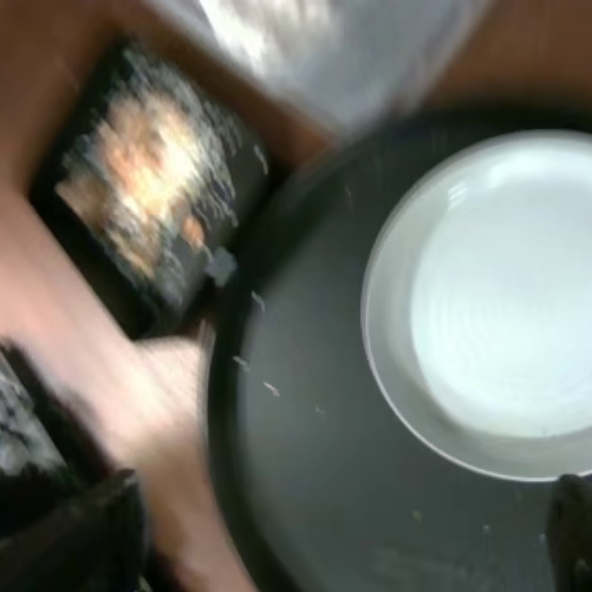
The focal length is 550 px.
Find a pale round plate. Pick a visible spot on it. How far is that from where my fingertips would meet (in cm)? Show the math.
Where the fingertips would meet: at (338, 500), depth ~ 9.5 cm
Pale round plate: at (547, 296), depth ~ 30.1 cm
Ahead = object depth - fingertip depth = 30.1 - 9.5 = 20.6 cm
Right of the fingertips ~ 11.6 cm
Down from the fingertips ~ -3.7 cm
Distance = sqrt(ahead**2 + right**2 + down**2) = sqrt(20.6**2 + 11.6**2 + (-3.7)**2) = 23.9 cm
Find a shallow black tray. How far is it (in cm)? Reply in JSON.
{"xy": [368, 522], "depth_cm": 33.9}
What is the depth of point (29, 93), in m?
0.607
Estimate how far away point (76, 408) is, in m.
0.497
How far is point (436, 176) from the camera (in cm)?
33.0
